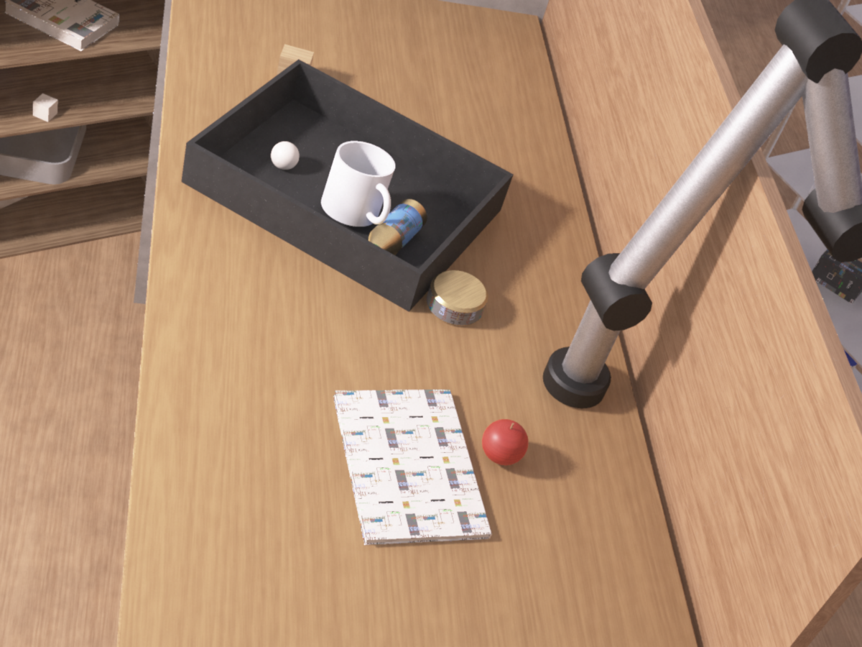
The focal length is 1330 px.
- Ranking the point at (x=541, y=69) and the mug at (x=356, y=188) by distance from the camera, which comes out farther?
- My answer is the point at (x=541, y=69).
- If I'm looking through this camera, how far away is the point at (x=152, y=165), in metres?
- Approximately 2.7 metres.
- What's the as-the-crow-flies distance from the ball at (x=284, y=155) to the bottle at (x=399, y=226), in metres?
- About 0.2 metres apart.
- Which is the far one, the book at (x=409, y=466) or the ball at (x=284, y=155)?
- The ball is the more distant one.
